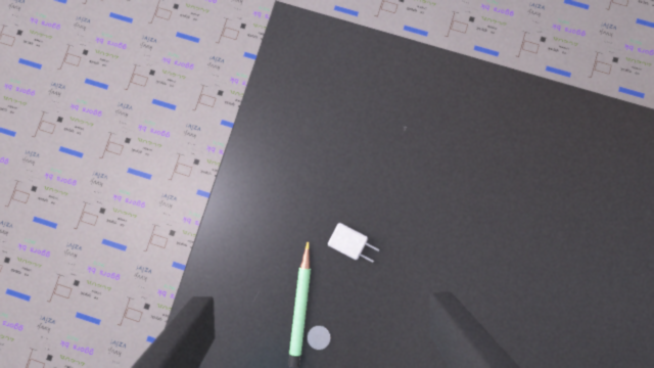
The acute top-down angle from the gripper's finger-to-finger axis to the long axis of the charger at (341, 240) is 28 degrees.
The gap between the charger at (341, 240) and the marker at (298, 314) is 2.0 centimeters.
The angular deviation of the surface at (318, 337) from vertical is 90 degrees.
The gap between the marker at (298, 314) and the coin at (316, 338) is 0.5 centimeters.
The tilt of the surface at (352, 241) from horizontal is 0 degrees.
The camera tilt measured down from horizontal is 84 degrees.
